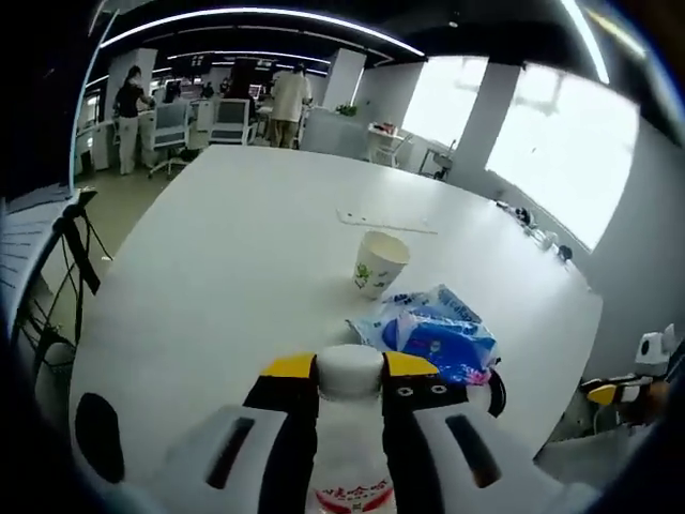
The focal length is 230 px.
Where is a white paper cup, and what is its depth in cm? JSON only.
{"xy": [379, 263], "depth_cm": 28.7}
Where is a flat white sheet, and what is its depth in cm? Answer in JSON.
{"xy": [385, 224], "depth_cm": 54.5}
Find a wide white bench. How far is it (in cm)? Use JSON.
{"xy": [214, 268], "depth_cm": 29.2}
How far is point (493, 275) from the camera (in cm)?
50.6
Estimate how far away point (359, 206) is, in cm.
58.7
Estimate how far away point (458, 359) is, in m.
0.244
